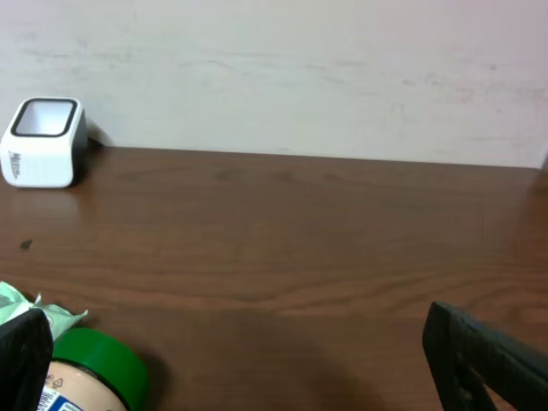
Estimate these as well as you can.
Question: Which direction, right or left, would the jar near (98, 381) need to go to end up on the other side of the green-and-white packet near (7, 304) as seen by the camera?
[A] left [B] right
Answer: [A]

Question: If you ran a tape measure from the lens to each object, which of the jar near (98, 381) or the green-and-white packet near (7, 304) would give the smaller reading?
[A] the green-and-white packet [B] the jar
Answer: [B]

Question: If an ultrasonic sensor beside the lens pinged both, which echo would return last: the green-and-white packet near (7, 304) or the jar near (98, 381)?
[A] the green-and-white packet [B] the jar
Answer: [A]

Question: Once the photo is flipped top to bottom, which side of the frame holds the green-and-white packet near (7, 304), right or left?
[A] right [B] left
Answer: [B]

